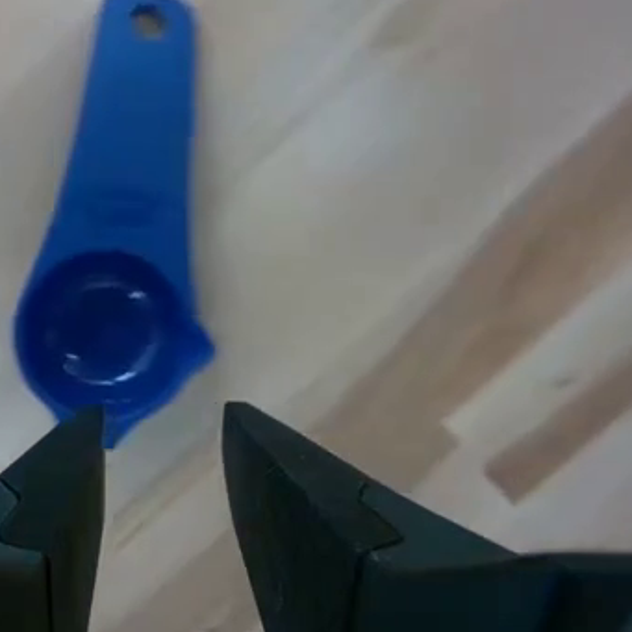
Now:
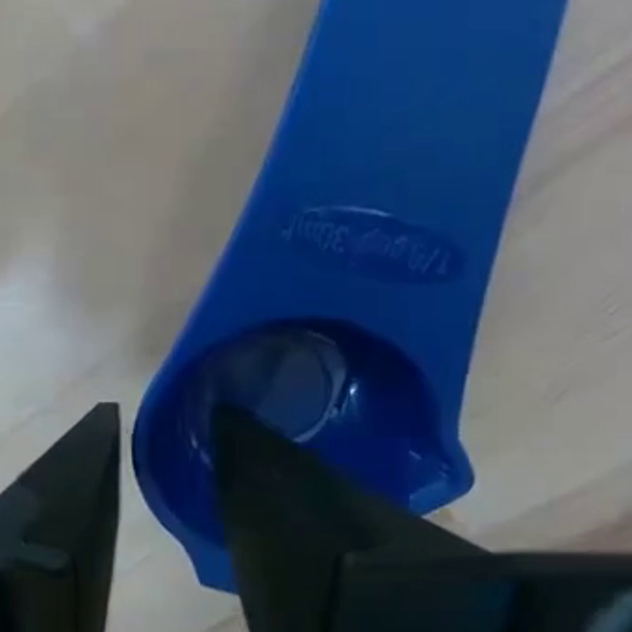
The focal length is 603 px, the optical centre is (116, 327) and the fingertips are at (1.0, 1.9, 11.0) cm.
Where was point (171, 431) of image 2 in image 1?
[39, 338]
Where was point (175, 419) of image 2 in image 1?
[40, 331]
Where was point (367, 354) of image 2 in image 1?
[141, 276]
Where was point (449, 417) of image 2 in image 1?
[188, 303]
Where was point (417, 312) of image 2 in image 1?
[154, 239]
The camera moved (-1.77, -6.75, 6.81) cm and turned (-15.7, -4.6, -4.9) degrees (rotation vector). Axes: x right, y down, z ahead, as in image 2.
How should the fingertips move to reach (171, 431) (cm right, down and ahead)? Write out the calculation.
Match in image 1: (39, 338)
Lens distortion: small
With the camera's turn undone = (39, 338) rotated by (15.7, 4.6, 4.9) degrees = (93, 165)
Parallax in y = 165 - 431 = -266 px
Pixels from centre = 165 - 327 = -162 px
Depth = (focal length * move down - pixels from centre * move ahead) / parallax = (603 * (-6.75) - (-162) * 6.81) / (-266) = (-4070.25 - (-1103.22)) / (-266) = -2967.03 / (-266) = 11.2 cm
Right of the camera = (x - centre x) * depth / focal length = (171 - 116) * 11.2 / 603 = 1.0 cm
Down from the camera = (y - centre y) * depth / focal length = (431 - 327) * 11.2 / 603 = 1.9 cm
From the fingertips = (right, down, depth) - fingertips = (1.0, 1.9, 11.2) - (1.0, 1.9, 11.0) = (0.0, 0.0, 0.2) cm
Between the fingers? yes
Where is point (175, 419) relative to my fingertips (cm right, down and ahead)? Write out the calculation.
Match in image 1: (40, 331)
Lens distortion: small
With the camera's turn undone = (40, 331) rotated by (15.7, 4.6, 4.9) degrees = (94, 158)
Parallax in y = 158 - 419 = -261 px
Pixels from centre = 158 - 327 = -169 px
Depth = (focal length * move down - pixels from centre * move ahead) / parallax = (603 * (-6.75) - (-169) * 6.81) / (-261) = (-4070.25 - (-1150.89)) / (-261) = -2919.36 / (-261) = 11.2 cm
Right of the camera = (x - centre x) * depth / focal length = (175 - 116) * 11.2 / 603 = 1.1 cm
Down from the camera = (y - centre y) * depth / focal length = (419 - 327) * 11.2 / 603 = 1.7 cm
From the fingertips = (right, down, depth) - fingertips = (1.1, 1.7, 11.2) - (1.0, 1.9, 11.0) = (0.1, -0.2, 0.2) cm
Between the fingers? yes
